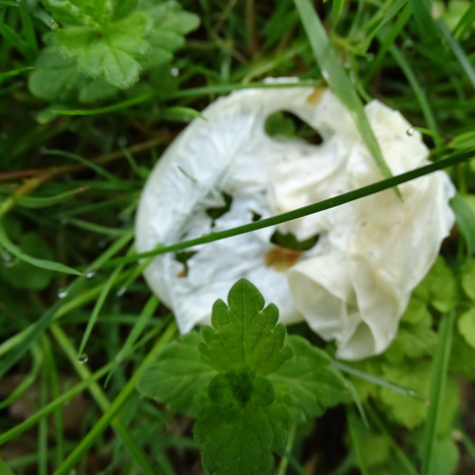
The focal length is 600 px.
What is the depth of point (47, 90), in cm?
12.8
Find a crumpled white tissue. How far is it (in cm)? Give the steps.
Position in the image: (282, 182)
Opposite edges: (145, 190), (439, 243)
Size in pixels = sqrt((439 - 145)^2 + (243 - 190)^2) = 299 px
Actual size: about 6.6 cm
Depth = focal length * actual size / size in pixels = 600 * 6.6 / 299 = 13.2 cm
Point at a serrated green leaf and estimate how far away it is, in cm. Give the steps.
Position in the image: (109, 48)
Opposite edges: (62, 49), (149, 47)
Size in pixels = sqrt((149 - 62)^2 + (49 - 47)^2) = 87 px
Actual size: about 1.7 cm
Depth = focal length * actual size / size in pixels = 600 * 1.7 / 87 = 11.7 cm
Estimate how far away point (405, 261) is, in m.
0.121
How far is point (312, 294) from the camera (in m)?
0.126
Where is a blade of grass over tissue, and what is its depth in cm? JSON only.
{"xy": [330, 201], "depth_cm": 10.3}
